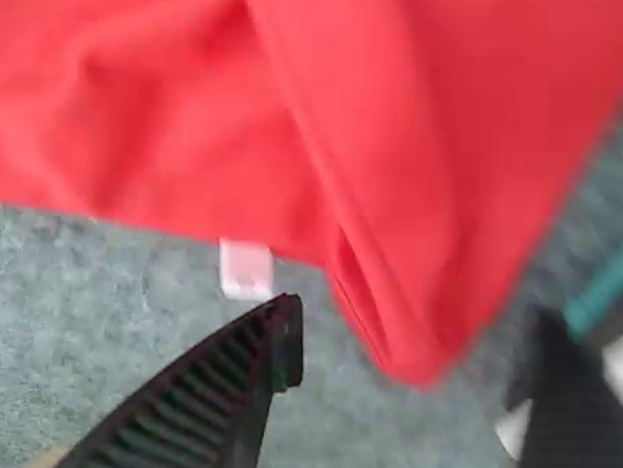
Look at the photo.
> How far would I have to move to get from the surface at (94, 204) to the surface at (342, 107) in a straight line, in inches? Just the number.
3.4
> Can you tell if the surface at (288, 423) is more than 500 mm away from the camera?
nope
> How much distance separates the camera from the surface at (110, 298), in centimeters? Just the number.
21.0
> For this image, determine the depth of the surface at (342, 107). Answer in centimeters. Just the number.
15.8
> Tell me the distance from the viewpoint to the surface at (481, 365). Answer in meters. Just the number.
0.211
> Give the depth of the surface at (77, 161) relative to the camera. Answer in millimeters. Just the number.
184
